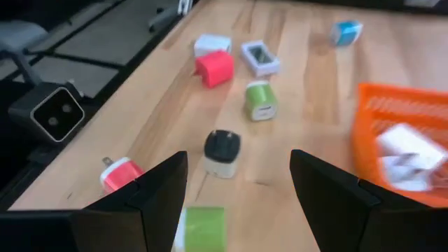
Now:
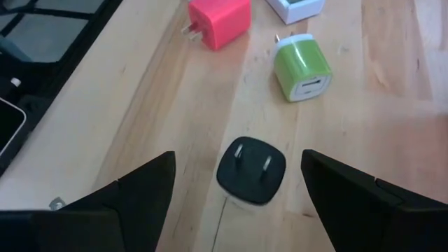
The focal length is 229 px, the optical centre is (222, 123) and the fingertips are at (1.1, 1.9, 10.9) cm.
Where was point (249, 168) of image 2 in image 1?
[221, 141]
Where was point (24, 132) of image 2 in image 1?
[79, 126]
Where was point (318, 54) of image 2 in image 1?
[271, 92]
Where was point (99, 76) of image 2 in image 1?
[129, 99]
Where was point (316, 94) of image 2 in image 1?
[269, 117]
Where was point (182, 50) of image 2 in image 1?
[188, 86]
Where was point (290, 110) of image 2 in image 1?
[253, 126]
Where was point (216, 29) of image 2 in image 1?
[211, 75]
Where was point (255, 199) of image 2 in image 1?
[224, 157]
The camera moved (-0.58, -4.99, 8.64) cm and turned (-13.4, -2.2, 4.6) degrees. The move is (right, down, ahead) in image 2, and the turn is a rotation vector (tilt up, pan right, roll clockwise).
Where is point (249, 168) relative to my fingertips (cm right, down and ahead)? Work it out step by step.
Match in image 1: (221, 141)
Lens distortion: small
With the camera's turn undone = (221, 141) rotated by (13.4, 2.2, -4.6) degrees = (229, 87)
Disparity in y = 87 - 168 = -81 px
Pixels from centre = 87 - 123 = -36 px
Depth = (focal length · move down - pixels from centre · move ahead) / disparity = (229 · (-4.99) - (-36) · 8.64) / (-81) = (-1142.71 - (-311.04)) / (-81) = -831.67 / (-81) = 10.3 cm
Right of the camera = (x - centre x) · depth / focal length = (249 - 222) · 10.3 / 229 = 1.2 cm
Down from the camera = (y - centre y) · depth / focal length = (168 - 123) · 10.3 / 229 = 2.0 cm
Offset = (right, down, depth) - fingertips = (1.2, 2.0, 10.3) - (1.1, 1.9, 10.9) = (0.1, 0.1, -0.6) cm
Between the fingers? yes
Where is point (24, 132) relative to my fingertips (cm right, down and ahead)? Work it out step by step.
Match in image 1: (79, 126)
Lens distortion: small
With the camera's turn undone = (79, 126) rotated by (13.4, 2.2, -4.6) degrees = (87, 83)
Disparity in x = 87 - 24 = 63 px
Pixels from centre = 87 - 222 = -135 px
Depth = (focal length · move right - pixels from centre · move ahead) / disparity = (229 · (-0.58) - (-135) · 8.64) / 63 = (-132.82 - (-1166.4)) / 63 = 1033.58 / 63 = 16.4 cm
Right of the camera ≈ -14.4 cm
Down from the camera ≈ 0.7 cm
Offset = (right, down, depth) - fingertips = (-14.4, 0.7, 16.4) - (1.1, 1.9, 10.9) = (-15.5, -1.2, 5.5) cm
Between the fingers? no
